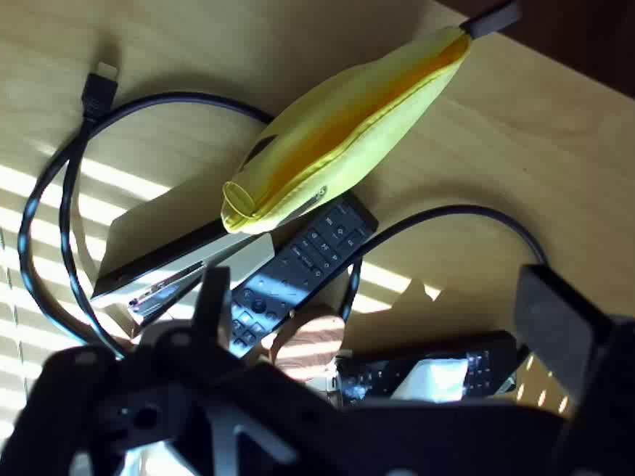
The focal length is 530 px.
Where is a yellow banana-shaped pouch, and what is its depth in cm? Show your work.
Pixel: (339, 128)
Edge pixels: (227, 230), (455, 26)
Size in pixels = sqrt((455 - 227)**2 + (230 - 26)**2) = 306 px
Actual size ~ 20.7 cm
Distance = focal length * actual size / size in pixels = 530 * 20.7 / 306 = 35.9 cm
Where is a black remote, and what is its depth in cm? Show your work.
Pixel: (284, 284)
Edge pixels: (275, 256), (313, 295)
Size in pixels = sqrt((313 - 275)**2 + (295 - 256)**2) = 54 px
Actual size ~ 4.4 cm
Distance = focal length * actual size / size in pixels = 530 * 4.4 / 54 = 43.2 cm
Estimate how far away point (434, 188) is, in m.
0.43
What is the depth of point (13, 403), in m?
0.42
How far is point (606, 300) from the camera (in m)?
0.49
